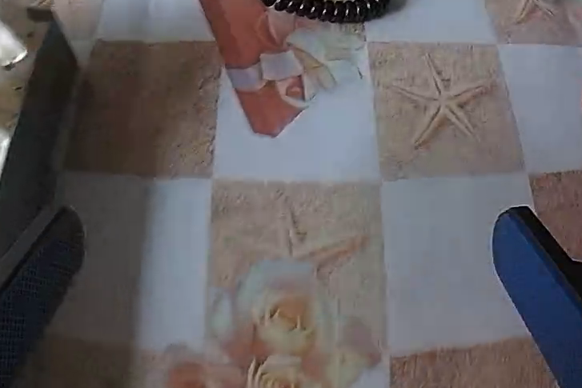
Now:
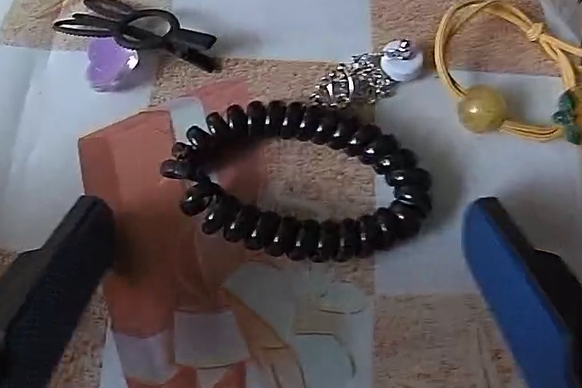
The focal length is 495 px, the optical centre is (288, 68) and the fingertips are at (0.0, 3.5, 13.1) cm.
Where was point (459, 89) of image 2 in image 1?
out of view
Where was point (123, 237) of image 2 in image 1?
[227, 23]
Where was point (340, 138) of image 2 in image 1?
out of view
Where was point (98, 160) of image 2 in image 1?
out of view
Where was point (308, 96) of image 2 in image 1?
out of view
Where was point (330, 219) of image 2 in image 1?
[339, 8]
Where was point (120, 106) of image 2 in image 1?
out of view
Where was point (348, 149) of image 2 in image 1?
out of view
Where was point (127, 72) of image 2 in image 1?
out of view
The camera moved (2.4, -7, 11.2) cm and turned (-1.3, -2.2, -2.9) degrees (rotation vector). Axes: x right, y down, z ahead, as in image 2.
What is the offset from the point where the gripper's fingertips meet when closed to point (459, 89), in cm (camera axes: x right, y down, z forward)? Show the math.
In image 1: out of view, so can't triangulate
Depth ~ 13.2 cm
Right of the camera ~ 4.8 cm
Down from the camera ~ 0.6 cm
Offset = (right, down, depth) - fingertips = (4.8, 0.6, 13.2) - (0.0, 3.5, 13.1) = (4.8, -2.9, 0.1) cm
Between the fingers? no
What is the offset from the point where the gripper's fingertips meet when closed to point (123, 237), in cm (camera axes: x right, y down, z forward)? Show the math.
In image 1: (227, 23)
Lens distortion: large, but it has little effect on this depth
Without the rotation = (227, 23) rotated by (1.3, 2.2, 2.9) degrees = (249, 9)
Disparity in y = 9 - 237 = -228 px
Pixels from centre = 9 - 68 = -59 px
Depth = (focal length * move down - pixels from centre * move ahead) / disparity = (495 * (-7) - (-59) * 11.2) / (-228) = (-3465 - (-660.8)) / (-228) = -2804.2 / (-228) = 12.3 cm
Right of the camera ~ -4.4 cm
Down from the camera ~ 4.6 cm
Offset = (right, down, depth) - fingertips = (-4.4, 4.6, 12.3) - (0.0, 3.5, 13.1) = (-4.4, 1.1, -0.8) cm
Between the fingers? maybe
